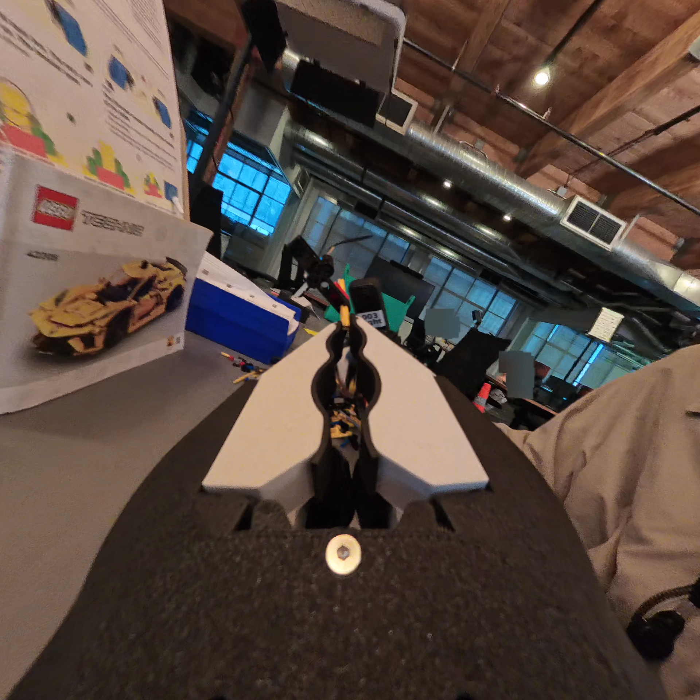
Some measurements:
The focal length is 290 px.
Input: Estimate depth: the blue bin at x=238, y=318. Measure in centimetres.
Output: 54.9 centimetres
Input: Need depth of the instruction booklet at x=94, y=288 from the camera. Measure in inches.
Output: 10.5 inches
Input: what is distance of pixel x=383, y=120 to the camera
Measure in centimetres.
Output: 308.9 centimetres
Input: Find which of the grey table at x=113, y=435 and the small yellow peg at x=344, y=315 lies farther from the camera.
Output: the grey table
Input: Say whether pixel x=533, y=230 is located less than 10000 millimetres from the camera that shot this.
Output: yes
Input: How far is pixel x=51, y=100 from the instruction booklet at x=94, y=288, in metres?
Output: 0.160 metres
